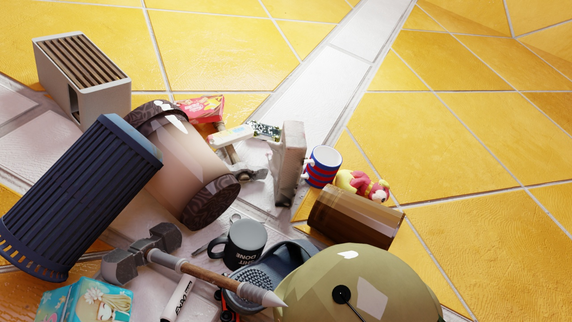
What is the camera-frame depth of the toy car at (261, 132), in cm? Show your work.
Edges: (245, 123), (280, 133)
Actual span parallel to the image plane ≈ 9.5 cm
Span in pixels = sqrt((280 - 245)^2 + (133 - 123)^2) = 36 px
Focal length ≈ 410 px
Depth = focal length * actual span / span in pixels = 410 * 9.5 / 36 = 108.2 cm
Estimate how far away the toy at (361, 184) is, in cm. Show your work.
Edges: (336, 174), (389, 195)
Actual span parallel to the image plane ≈ 13.9 cm
Span in pixels = sqrt((389 - 336)^2 + (195 - 174)^2) = 57 px
Depth = focal length * actual span / span in pixels = 410 * 13.9 / 57 = 100.0 cm
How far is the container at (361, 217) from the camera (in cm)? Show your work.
Edges: (313, 205), (395, 237)
Actual span parallel to the image plane ≈ 18.2 cm
Span in pixels = sqrt((395 - 313)^2 + (237 - 205)^2) = 88 px
Depth = focal length * actual span / span in pixels = 410 * 18.2 / 88 = 84.8 cm
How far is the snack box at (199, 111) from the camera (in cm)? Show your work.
Edges: (175, 104), (224, 99)
Actual span parallel to the image plane ≈ 12.2 cm
Span in pixels = sqrt((224 - 175)^2 + (104 - 99)^2) = 49 px
Depth = focal length * actual span / span in pixels = 410 * 12.2 / 49 = 102.1 cm
